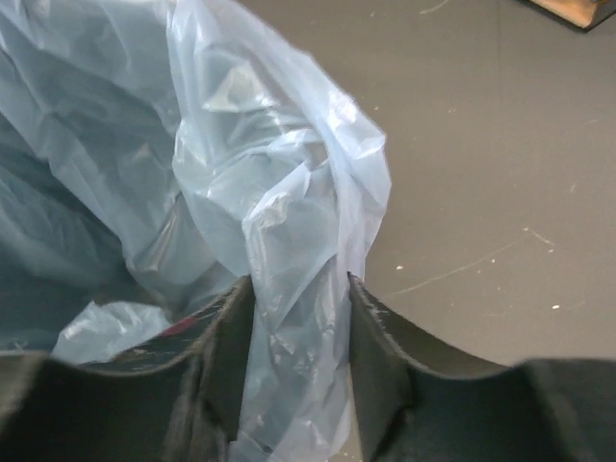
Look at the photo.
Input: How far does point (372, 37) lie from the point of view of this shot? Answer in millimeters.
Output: Its depth is about 403 millimeters.
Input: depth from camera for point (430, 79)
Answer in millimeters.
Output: Looks like 410 millimeters.
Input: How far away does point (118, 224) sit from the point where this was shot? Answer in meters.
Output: Around 0.25 meters.
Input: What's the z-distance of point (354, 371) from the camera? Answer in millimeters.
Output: Somewhere near 121 millimeters.
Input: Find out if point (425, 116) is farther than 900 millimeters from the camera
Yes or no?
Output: no
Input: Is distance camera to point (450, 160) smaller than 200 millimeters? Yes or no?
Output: no
